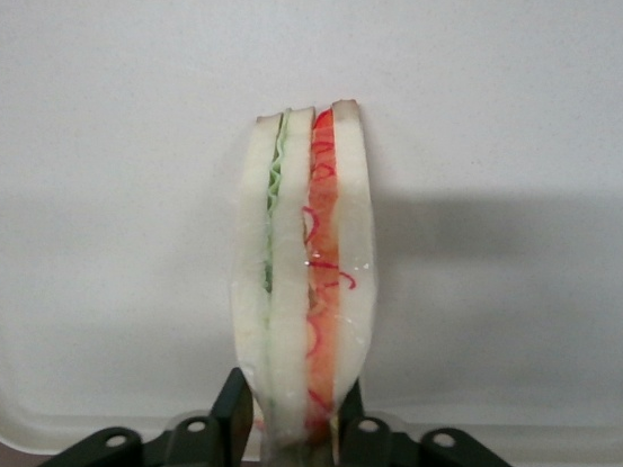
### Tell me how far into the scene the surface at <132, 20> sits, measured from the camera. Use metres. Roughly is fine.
0.20 m

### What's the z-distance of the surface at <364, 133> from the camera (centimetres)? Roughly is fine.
20 cm

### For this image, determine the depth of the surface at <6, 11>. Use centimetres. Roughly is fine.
20 cm

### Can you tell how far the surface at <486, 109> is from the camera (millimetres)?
191 mm

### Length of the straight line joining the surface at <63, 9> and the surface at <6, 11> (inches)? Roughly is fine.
1 in

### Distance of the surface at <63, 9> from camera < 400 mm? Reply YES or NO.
YES

